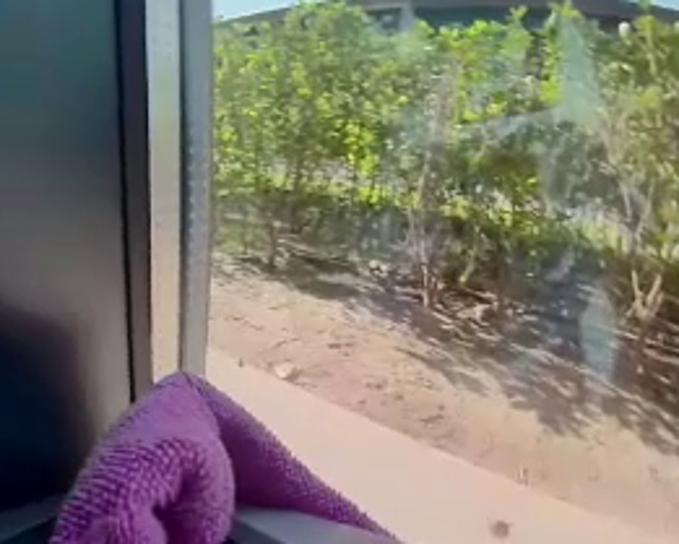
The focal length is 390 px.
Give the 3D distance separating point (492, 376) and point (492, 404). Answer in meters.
0.106
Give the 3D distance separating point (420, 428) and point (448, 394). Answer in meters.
0.131
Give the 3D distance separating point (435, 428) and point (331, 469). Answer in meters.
0.284
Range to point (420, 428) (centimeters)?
57.7
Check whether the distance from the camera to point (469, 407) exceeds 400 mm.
Yes.
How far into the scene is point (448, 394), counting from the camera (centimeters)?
68.8
